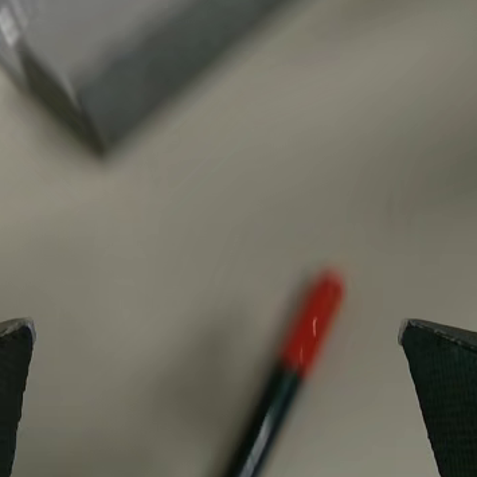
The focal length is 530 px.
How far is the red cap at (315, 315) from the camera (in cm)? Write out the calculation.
True size ≈ 3.7 cm
Edges: (291, 368), (335, 273)
Size in the image = √((335 − 291)² + (368 − 273)²) = 105 px
Depth = focal length × true size ÷ size in the image = 530 × 3.7 ÷ 105 = 18.7 cm
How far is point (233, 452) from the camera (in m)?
0.176
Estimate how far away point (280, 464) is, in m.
0.172
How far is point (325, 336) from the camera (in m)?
0.180
